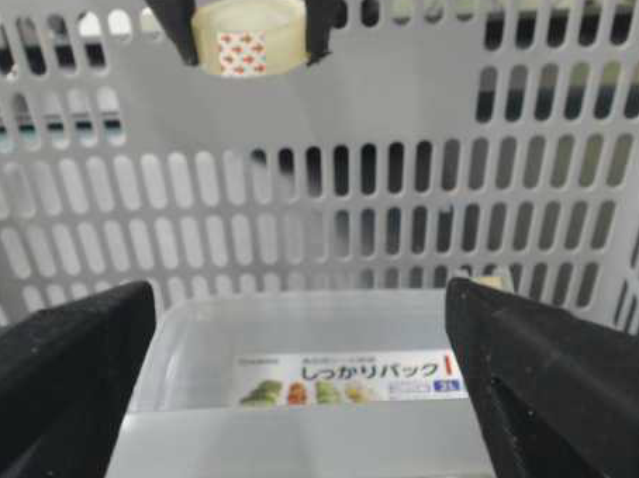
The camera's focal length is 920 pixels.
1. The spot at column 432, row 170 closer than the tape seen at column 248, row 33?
No
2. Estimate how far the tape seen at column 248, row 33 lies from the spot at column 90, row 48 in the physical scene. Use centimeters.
13.8 centimeters
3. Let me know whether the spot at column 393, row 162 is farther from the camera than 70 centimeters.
No
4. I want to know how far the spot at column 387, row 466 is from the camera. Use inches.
9.3 inches
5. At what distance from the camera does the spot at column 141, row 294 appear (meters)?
0.148 meters
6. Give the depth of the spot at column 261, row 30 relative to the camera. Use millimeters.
230 millimeters
